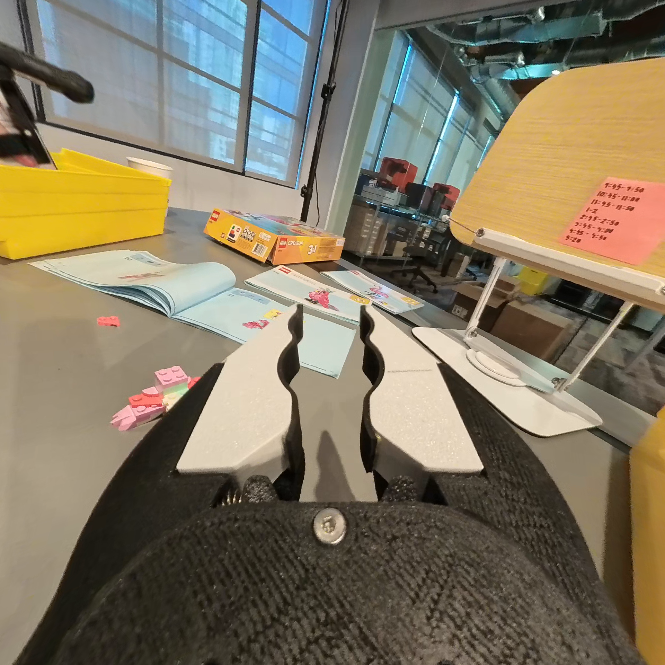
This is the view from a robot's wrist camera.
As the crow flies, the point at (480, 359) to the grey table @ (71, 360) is 45.4 centimetres.
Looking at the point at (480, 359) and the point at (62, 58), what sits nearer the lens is the point at (480, 359).
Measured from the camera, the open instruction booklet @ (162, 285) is 30.7 centimetres away.
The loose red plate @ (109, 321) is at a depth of 26.9 centimetres.
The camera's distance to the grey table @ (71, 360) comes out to 21.9 centimetres.
